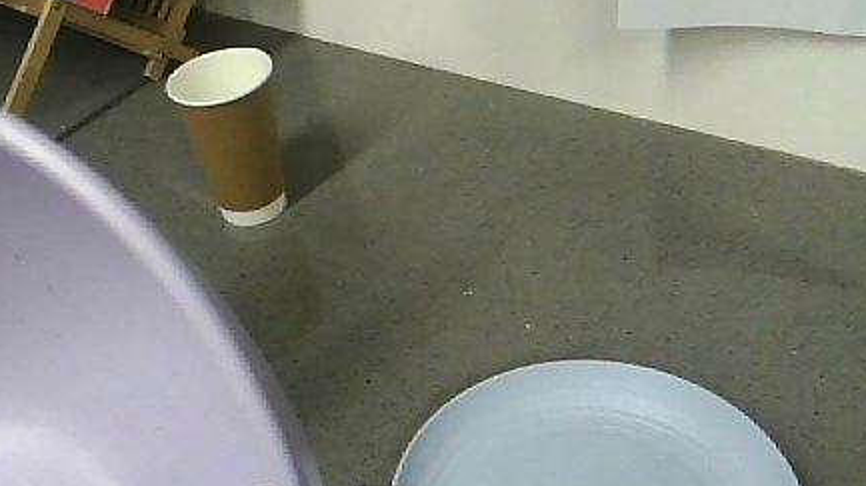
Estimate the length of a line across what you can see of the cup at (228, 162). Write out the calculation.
True size ≈ 14.6 cm
Endpoints: (216, 50), (235, 225)
Size in pixels = √((235 - 216)² + (225 - 50)²) = 176 px
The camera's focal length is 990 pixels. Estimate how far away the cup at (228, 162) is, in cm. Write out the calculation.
Distance = focal length · true size / size in pixels = 990 · 14.6 / 176 = 82.1 cm
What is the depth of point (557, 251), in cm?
75.8
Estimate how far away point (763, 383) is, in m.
0.625
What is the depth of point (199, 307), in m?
0.113
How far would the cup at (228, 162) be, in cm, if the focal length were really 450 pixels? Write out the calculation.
Distance = focal length · true size / size in pixels = 450 · 14.6 / 176 = 37.3 cm
